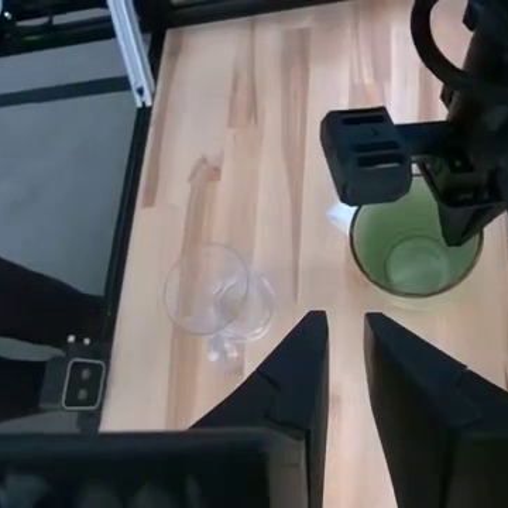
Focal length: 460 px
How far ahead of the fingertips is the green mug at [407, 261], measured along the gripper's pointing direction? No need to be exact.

I'd say 27 cm.

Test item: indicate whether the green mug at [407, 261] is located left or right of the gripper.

Confirmed: right.

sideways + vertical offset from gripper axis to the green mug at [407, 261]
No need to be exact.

It's 7 cm to the right and 9 cm down in the gripper's frame.

